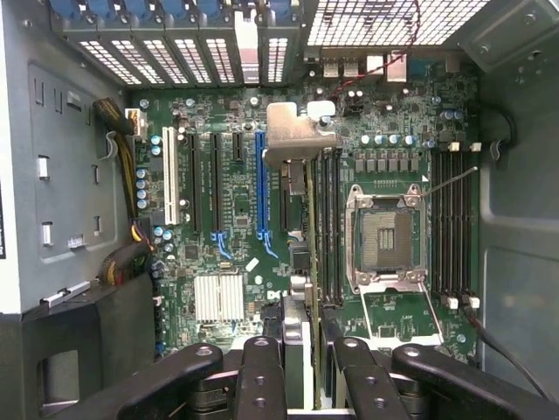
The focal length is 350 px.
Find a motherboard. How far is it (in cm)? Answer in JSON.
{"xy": [228, 213], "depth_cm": 31.6}
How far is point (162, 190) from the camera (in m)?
0.313
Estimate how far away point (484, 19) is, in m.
0.235
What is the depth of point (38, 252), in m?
0.189
